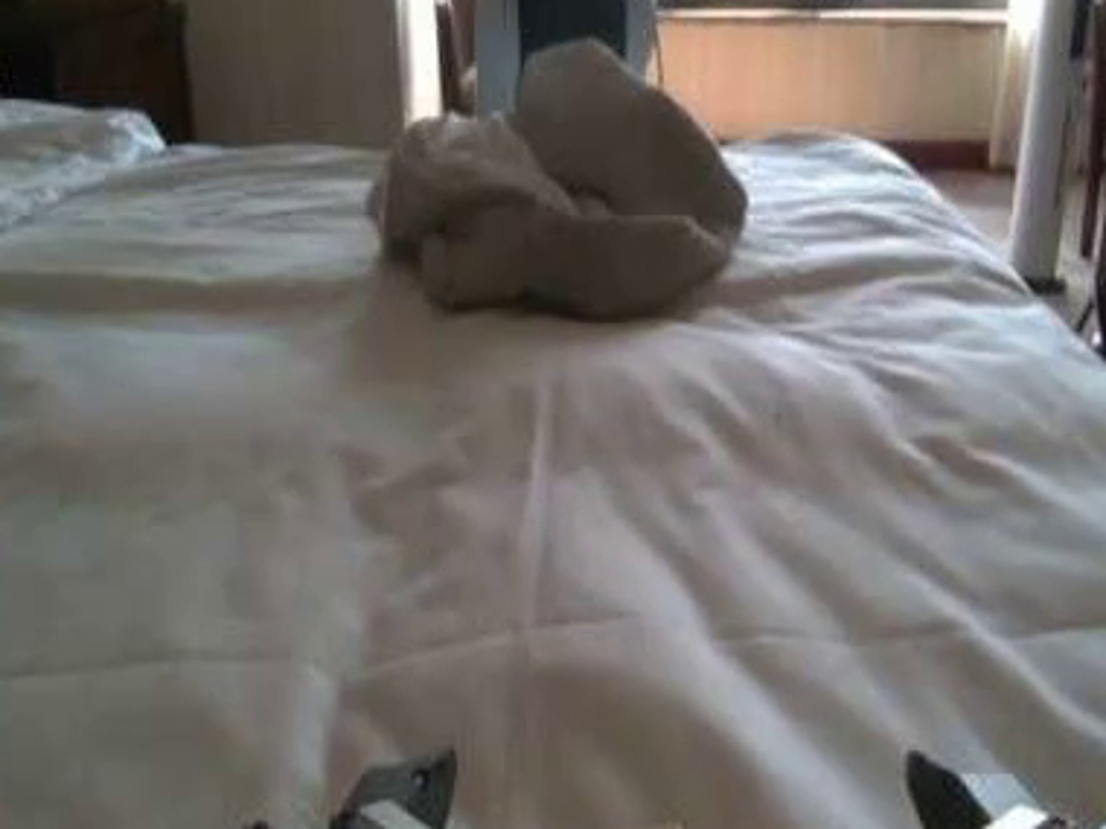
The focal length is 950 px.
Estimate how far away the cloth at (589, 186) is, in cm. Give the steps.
Real size ≈ 29.1 cm
Edge pixels: (422, 282), (698, 125)
Size in pixels = √((698 - 422)² + (282 - 125)²) = 318 px
Distance = focal length × real size / size in pixels = 950 × 29.1 / 318 = 86.9 cm
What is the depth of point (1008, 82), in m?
3.867
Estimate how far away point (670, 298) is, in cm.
79.5
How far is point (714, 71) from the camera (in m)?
3.951
